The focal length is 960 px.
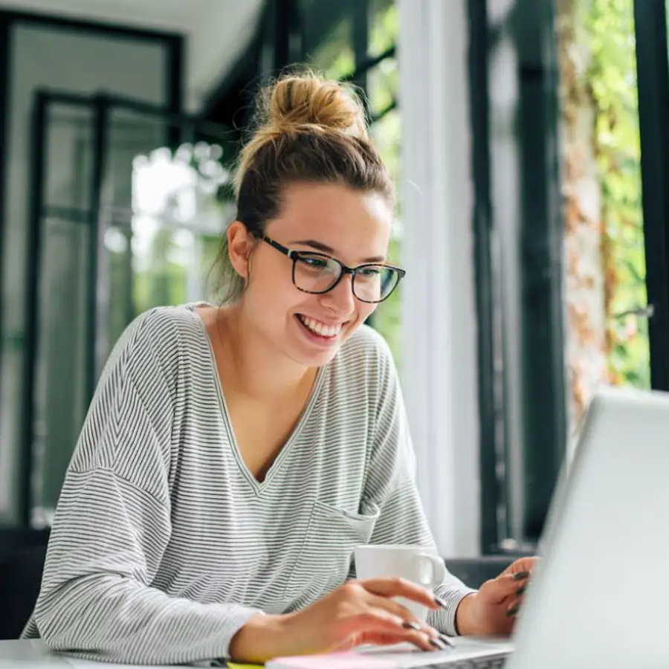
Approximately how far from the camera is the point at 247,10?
4566mm

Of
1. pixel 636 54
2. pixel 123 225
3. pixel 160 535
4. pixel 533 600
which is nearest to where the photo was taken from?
pixel 533 600

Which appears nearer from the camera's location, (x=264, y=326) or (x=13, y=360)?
(x=264, y=326)

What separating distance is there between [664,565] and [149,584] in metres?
0.71

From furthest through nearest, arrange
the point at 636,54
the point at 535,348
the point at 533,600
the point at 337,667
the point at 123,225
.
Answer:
the point at 123,225, the point at 535,348, the point at 636,54, the point at 337,667, the point at 533,600

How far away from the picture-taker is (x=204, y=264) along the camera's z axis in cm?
491

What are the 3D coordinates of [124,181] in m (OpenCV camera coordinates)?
(-1.08, -0.79, 4.92)

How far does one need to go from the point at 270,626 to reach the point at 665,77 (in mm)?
1562

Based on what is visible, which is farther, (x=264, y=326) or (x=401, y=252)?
(x=401, y=252)

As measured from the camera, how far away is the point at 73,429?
470 cm

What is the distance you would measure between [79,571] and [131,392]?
0.78 feet

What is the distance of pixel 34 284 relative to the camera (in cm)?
457

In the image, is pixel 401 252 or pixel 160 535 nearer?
pixel 160 535

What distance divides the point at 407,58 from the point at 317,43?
2.68ft

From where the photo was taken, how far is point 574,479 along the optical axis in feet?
2.15

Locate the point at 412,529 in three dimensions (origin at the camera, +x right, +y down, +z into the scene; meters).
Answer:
(0.11, 0.29, 1.40)

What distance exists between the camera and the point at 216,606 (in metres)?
0.96

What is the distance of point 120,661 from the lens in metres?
0.98

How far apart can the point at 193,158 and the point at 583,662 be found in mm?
4522

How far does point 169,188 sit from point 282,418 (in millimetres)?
3749

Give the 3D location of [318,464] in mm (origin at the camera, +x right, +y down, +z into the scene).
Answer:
(-23, 186, 1368)

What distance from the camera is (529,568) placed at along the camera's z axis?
1102 mm

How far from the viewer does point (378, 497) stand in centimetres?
143
